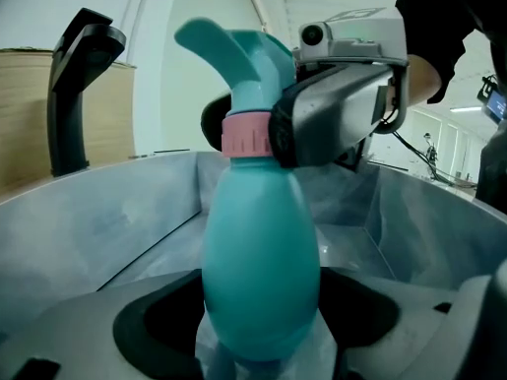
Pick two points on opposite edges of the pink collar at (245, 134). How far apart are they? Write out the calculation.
Real size ≈ 1.8 cm
Edge pixels: (245, 112), (247, 157)
Size in pixels = sqrt((247 - 245)^2 + (157 - 112)^2) = 45 px
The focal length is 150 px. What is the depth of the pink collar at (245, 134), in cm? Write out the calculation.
Distance from the camera = focal length * real size / size in pixels = 150 * 1.8 / 45 = 6.0 cm
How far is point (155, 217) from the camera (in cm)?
20.6
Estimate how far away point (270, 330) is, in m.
0.061
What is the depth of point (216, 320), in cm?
6.7
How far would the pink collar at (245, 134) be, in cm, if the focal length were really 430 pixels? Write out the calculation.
Distance from the camera = focal length * real size / size in pixels = 430 * 1.8 / 45 = 17.2 cm
